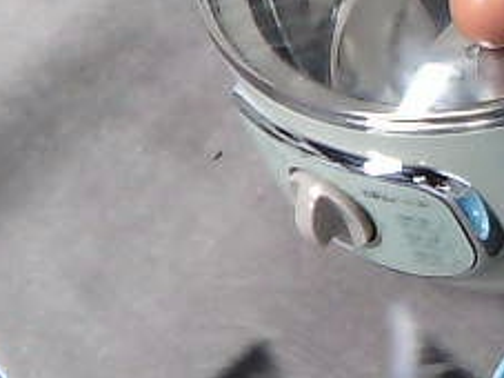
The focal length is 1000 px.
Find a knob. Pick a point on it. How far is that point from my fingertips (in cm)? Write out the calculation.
Where the fingertips would meet: pixel (345, 359), depth ≈ 13.4 cm
Knob: pixel (325, 214), depth ≈ 36.8 cm
Ahead = object depth − fingertip depth = 36.8 − 13.4 = 23.4 cm
Right of the fingertips ≈ -0.8 cm
Down from the fingertips ≈ -0.8 cm
Total distance = √(ahead² + right² + down²) = √(23.4² + (-0.8)² + (-0.8)²) = 23.4 cm
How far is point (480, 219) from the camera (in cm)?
34.3
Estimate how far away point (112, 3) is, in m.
0.633
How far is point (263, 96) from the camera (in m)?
0.362
